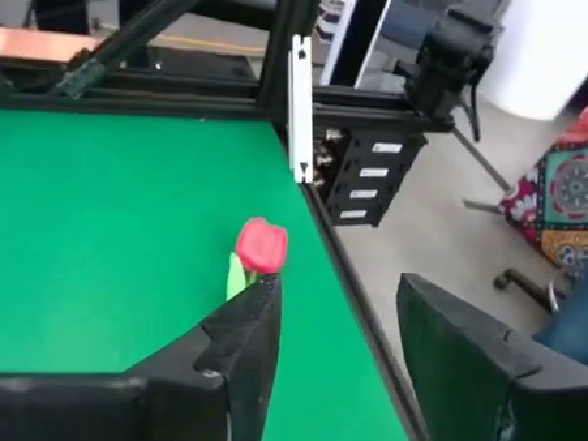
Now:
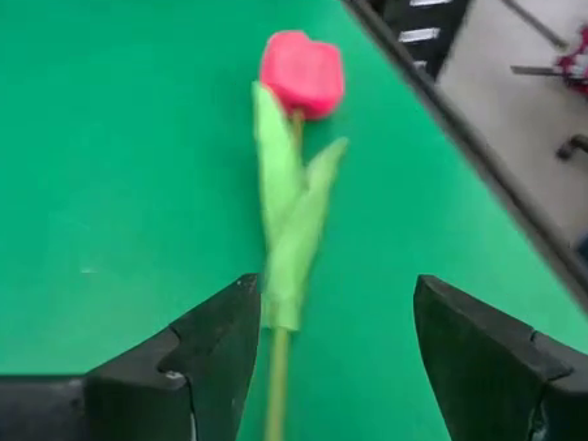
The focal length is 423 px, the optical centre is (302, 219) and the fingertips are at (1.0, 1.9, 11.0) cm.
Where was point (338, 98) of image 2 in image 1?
[279, 265]
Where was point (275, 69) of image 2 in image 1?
[244, 244]
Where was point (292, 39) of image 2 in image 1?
[258, 225]
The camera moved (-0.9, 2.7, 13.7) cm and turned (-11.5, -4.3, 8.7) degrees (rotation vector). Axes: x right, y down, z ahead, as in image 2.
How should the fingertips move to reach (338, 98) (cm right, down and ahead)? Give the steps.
In image 1: (279, 265)
Lens distortion: small
Without the rotation = (279, 265) rotated by (11.5, 4.3, -8.7) degrees = (312, 181)
Shift in y = 181 - 98 = 83 px
Pixels from centre = 181 - 219 = -38 px
Depth = (focal length × move down - pixels from centre × move ahead) / shift = (423 × 2.7 - (-38) × 13.7) / 83 = (1142.1 - (-520.6)) / 83 = 1662.7 / 83 = 20.0 cm
Right of the camera = (x - centre x) × depth / focal length = (338 - 302) × 20.0 / 423 = 1.7 cm
Down from the camera = (y - centre y) × depth / focal length = (98 - 219) × 20.0 / 423 = -5.7 cm
Offset = (right, down, depth) - fingertips = (1.7, -5.7, 20.0) - (1.0, 1.9, 11.0) = (0.7, -7.6, 9.0) cm
Between the fingers? no
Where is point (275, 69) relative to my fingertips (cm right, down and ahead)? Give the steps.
In image 1: (244, 244)
Lens distortion: small
Without the rotation = (244, 244) rotated by (11.5, 4.3, -8.7) degrees = (274, 165)
Shift in y = 165 - 69 = 96 px
Pixels from centre = 165 - 219 = -54 px
Depth = (focal length × move down - pixels from centre × move ahead) / shift = (423 × 2.7 - (-54) × 13.7) / 96 = (1142.1 - (-739.8)) / 96 = 1881.9 / 96 = 19.6 cm
Right of the camera = (x - centre x) × depth / focal length = (275 - 302) × 19.6 / 423 = -1.3 cm
Down from the camera = (y - centre y) × depth / focal length = (69 - 219) × 19.6 / 423 = -7.0 cm
Offset = (right, down, depth) - fingertips = (-1.3, -7.0, 19.6) - (1.0, 1.9, 11.0) = (-2.3, -8.9, 8.6) cm
Between the fingers? no
